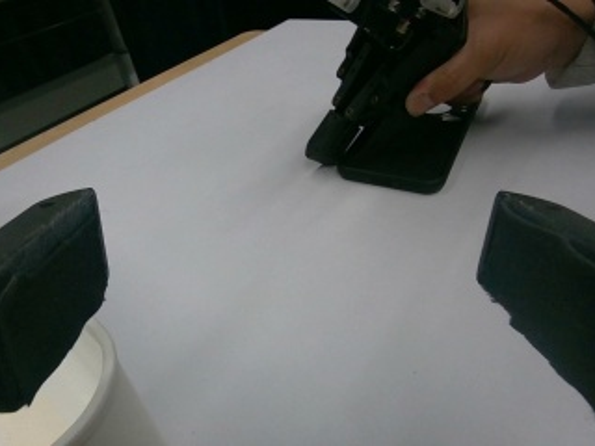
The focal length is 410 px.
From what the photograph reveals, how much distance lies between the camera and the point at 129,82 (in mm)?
1775

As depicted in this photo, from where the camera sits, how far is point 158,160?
0.371 metres

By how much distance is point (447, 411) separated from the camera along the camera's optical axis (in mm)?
173

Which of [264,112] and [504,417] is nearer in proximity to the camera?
[504,417]

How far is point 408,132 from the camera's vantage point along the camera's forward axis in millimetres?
339

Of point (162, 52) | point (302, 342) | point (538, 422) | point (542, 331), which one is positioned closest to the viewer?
point (542, 331)

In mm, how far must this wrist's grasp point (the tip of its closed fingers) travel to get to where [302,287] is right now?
127

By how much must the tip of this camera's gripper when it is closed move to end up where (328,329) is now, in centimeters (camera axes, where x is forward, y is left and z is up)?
(9.7, -1.5, -5.3)

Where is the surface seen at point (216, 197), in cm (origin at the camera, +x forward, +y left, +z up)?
(31.4, 6.4, 2.0)

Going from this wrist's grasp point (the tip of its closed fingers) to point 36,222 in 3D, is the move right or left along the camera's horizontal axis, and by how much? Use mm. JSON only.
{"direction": "left", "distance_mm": 49}

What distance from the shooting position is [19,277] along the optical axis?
61 mm

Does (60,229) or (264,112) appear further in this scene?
(264,112)

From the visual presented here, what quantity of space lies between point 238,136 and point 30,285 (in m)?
0.341

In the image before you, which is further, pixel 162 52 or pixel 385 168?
pixel 162 52

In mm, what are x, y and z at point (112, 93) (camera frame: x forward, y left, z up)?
(1801, 859, 600)

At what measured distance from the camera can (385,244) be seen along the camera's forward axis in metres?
0.255

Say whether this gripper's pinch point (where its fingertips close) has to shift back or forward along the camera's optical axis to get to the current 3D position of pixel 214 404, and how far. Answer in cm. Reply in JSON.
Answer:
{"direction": "forward", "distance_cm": 7.1}

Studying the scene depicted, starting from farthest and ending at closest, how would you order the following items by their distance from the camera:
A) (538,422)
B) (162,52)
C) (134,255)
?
1. (162,52)
2. (134,255)
3. (538,422)

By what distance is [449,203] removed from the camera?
0.279m

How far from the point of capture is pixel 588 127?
13.17 inches

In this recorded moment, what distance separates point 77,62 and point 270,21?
1036mm

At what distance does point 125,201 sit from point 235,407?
0.684 feet

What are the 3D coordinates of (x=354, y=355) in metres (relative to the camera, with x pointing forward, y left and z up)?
(0.197, -0.027, -0.064)

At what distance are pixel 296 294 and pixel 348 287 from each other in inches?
1.16

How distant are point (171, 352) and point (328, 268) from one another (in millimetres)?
100

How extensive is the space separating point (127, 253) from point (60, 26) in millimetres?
2007

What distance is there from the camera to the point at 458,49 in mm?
264
